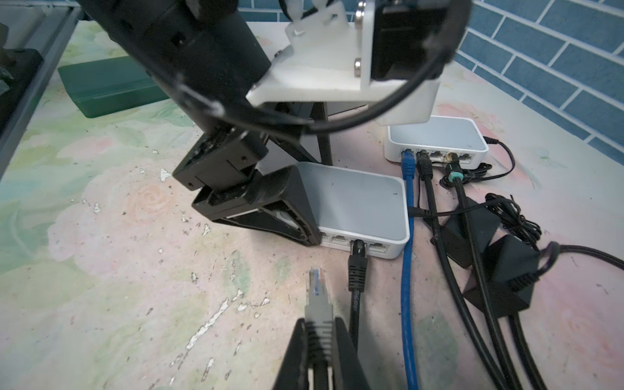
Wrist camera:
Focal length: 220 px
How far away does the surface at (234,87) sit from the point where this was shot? It's about 0.108 meters away.
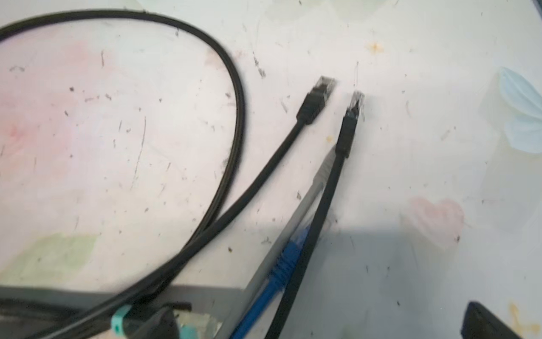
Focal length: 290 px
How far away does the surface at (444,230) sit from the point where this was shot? It's about 0.168 meters away.
